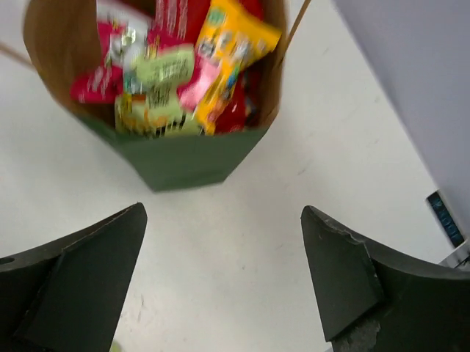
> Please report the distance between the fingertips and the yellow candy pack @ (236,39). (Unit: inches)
6 in.
